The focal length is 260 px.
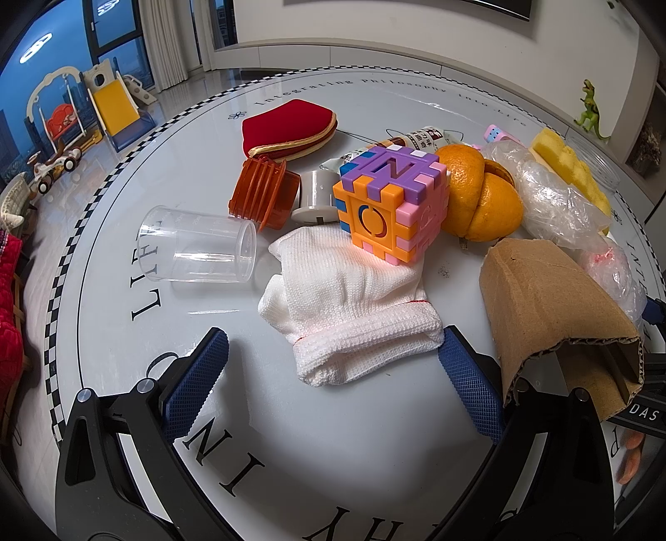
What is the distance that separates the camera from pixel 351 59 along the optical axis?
1.067m

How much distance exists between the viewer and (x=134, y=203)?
17.4 cm

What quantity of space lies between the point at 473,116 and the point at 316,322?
14.31 inches

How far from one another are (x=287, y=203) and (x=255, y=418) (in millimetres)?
104

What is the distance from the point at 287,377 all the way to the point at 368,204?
81 mm

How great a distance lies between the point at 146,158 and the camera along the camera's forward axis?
0.723ft

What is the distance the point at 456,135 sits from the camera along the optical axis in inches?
9.30

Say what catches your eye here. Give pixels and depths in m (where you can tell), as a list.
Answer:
- white knitted glove [350,308]: 0.101 m
- multicoloured interlocking plastic cube [393,208]: 0.091 m
- round white glass table [333,458]
- short grey plastic cylinder [314,198]: 0.130 m
- ribbed orange plastic cap [262,198]: 0.123 m
- clear plastic measuring cup [198,250]

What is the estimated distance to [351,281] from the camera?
10.1cm

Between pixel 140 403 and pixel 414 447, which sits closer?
pixel 140 403

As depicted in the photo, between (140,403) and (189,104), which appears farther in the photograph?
(189,104)

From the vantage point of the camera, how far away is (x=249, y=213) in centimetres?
12.7

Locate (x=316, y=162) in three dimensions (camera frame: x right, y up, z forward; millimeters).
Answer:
(-15, 82, 193)

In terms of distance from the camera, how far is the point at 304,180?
0.134 m

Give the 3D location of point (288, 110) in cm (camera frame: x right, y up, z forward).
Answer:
(-3.9, 13.1, 18.6)

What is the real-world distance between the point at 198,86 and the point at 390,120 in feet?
9.016

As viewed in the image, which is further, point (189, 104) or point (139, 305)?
point (189, 104)

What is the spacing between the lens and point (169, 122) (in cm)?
27.6
